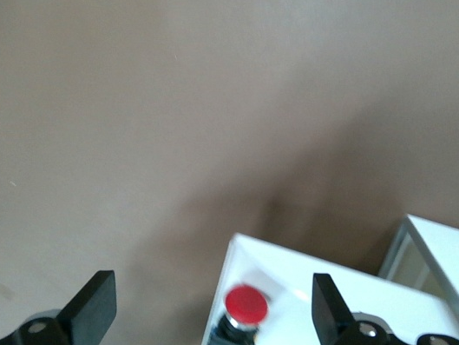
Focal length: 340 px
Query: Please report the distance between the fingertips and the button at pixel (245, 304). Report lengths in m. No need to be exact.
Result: 0.12 metres
